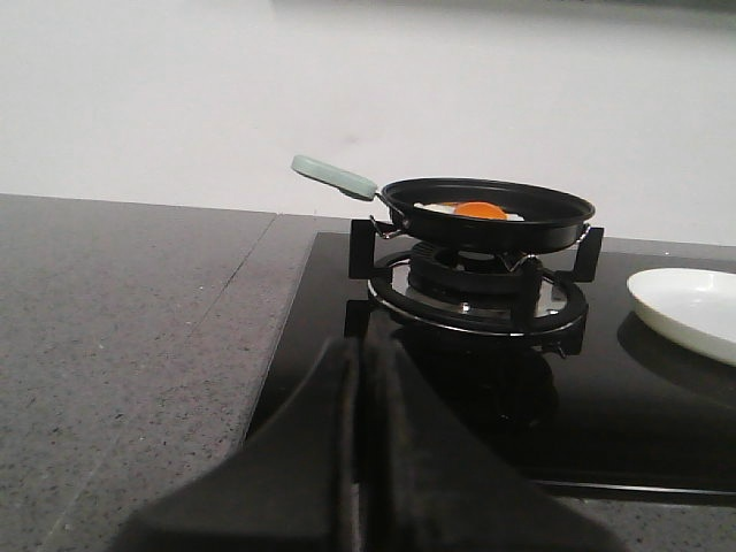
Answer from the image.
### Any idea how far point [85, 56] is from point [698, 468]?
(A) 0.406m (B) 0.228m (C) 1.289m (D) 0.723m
D

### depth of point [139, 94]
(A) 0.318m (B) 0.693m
B

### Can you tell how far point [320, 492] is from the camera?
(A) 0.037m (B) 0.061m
B

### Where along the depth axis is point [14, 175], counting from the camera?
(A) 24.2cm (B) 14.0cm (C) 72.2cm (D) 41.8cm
C

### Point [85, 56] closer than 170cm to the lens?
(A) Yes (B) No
A

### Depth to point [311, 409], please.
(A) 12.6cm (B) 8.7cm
B

